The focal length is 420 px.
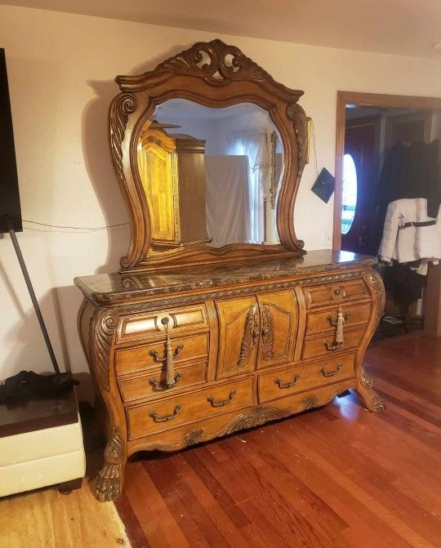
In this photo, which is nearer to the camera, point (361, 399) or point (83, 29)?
point (83, 29)

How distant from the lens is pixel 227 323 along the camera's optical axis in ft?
6.53

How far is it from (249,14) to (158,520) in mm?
2357

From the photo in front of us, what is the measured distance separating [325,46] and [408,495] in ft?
8.35

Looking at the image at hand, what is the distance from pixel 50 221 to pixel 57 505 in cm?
131

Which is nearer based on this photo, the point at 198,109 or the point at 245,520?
the point at 245,520

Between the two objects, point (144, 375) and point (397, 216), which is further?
point (397, 216)

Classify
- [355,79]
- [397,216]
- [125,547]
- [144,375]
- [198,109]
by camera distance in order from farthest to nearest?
1. [397,216]
2. [355,79]
3. [198,109]
4. [144,375]
5. [125,547]

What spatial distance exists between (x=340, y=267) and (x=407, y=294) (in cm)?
195

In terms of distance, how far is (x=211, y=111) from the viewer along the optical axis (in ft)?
7.29

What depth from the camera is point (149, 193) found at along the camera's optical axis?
7.00 ft

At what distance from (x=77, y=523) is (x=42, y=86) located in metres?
1.97

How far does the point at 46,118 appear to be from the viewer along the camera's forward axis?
6.78ft

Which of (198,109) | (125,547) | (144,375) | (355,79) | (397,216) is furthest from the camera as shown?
(397,216)

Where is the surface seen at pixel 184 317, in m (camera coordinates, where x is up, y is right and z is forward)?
(-0.19, -0.16, 1.89)

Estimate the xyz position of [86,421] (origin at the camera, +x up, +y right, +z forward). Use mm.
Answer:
(-788, -721, 2258)

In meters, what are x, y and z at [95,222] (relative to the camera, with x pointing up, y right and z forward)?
(0.27, -0.67, 2.23)

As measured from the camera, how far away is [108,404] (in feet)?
5.93

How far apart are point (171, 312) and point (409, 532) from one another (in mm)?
1273

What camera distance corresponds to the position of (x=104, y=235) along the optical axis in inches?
89.2

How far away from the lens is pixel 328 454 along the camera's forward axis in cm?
210

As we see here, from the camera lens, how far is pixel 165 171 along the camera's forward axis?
216 cm

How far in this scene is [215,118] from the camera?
2232mm
